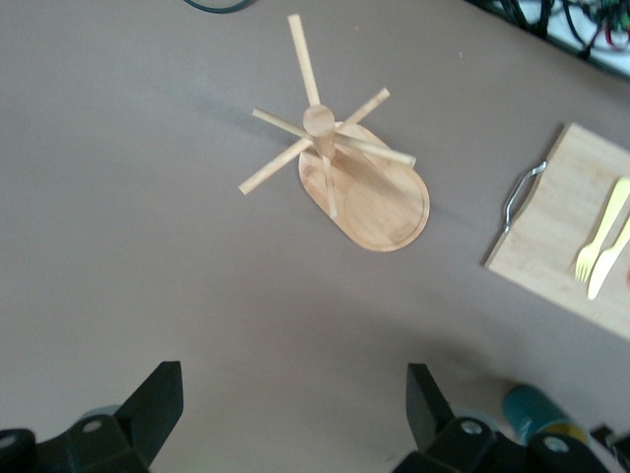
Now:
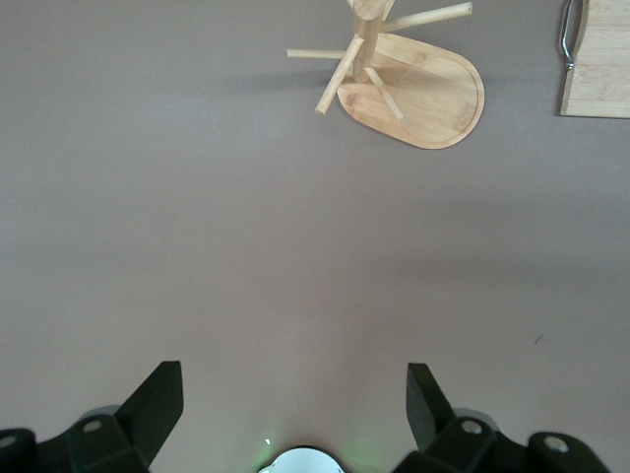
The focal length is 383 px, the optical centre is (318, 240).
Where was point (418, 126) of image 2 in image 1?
[359, 221]
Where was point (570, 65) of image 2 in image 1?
[506, 228]
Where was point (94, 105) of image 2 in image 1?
[61, 61]
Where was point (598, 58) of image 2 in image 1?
[530, 233]
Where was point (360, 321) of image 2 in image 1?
[234, 377]
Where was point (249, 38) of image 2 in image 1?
[240, 72]
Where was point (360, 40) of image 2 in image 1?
[309, 142]
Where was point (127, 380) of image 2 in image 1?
out of view
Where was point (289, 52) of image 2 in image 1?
[255, 112]
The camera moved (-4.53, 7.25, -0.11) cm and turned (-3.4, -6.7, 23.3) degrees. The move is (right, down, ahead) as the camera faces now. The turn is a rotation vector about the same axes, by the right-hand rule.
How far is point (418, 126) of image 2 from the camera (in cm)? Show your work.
Same point in image 1: (359, 221)
Lens distortion: small
Without the rotation = (359, 221) rotated by (3.4, 6.7, -23.3) degrees = (388, 174)
Parallax in y = 174 - 126 = 48 px
Pixels from centre = 174 - 240 = -66 px
Depth = (focal length * move down - pixels from centre * move ahead) / parallax = (383 * 7.25 - (-66) * (-0.11)) / 48 = (2776.75 - 7.26) / 48 = 2769.49 / 48 = 57.7 cm
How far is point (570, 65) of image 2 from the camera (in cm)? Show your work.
Same point in image 1: (506, 228)
Lens distortion: small
Without the rotation = (506, 228) rotated by (3.4, 6.7, -23.3) degrees = (539, 116)
Parallax in y = 116 - 65 = 51 px
Pixels from centre = 116 - 240 = -124 px
Depth = (focal length * move down - pixels from centre * move ahead) / parallax = (383 * 7.25 - (-124) * (-0.11)) / 51 = (2776.75 - 13.64) / 51 = 2763.11 / 51 = 54.2 cm
